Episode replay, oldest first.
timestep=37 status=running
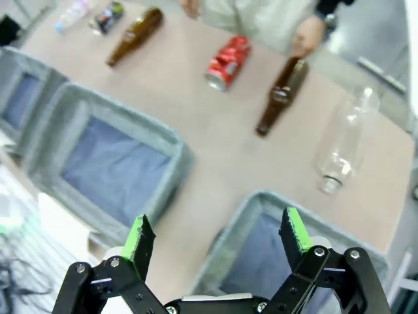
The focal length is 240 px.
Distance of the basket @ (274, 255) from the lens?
About 15.6 in.
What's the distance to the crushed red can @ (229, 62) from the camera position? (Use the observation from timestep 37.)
About 17.7 in.
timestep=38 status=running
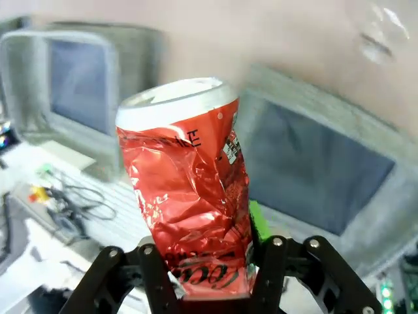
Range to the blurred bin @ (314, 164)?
About 11.7 in.
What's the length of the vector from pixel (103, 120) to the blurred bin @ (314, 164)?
About 13.6 in.
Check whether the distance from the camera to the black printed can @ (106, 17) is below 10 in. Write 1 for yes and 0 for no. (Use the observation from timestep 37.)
0
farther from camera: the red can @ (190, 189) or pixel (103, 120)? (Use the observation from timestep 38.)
Pixel (103, 120).
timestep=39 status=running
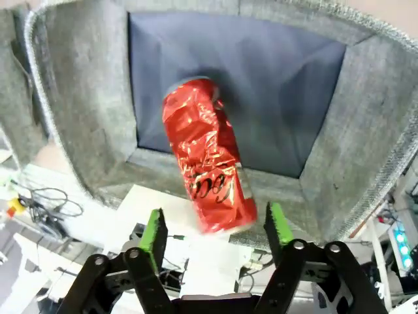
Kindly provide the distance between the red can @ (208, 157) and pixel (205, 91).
About 2.2 in.
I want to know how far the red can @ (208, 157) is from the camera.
About 7.9 in.
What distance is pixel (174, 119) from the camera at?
About 7.8 in.
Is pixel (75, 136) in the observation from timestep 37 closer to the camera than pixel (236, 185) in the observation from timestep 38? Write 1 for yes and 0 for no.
0
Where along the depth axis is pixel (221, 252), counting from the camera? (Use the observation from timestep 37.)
About 15.1 in.
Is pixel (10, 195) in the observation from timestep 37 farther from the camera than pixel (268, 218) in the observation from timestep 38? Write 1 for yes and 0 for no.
1
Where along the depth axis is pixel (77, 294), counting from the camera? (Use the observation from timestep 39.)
About 3.0 in.
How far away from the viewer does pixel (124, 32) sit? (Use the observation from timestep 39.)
About 7.7 in.
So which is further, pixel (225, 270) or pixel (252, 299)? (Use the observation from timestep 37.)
Pixel (225, 270).
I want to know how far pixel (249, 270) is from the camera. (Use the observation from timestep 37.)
About 15.4 in.
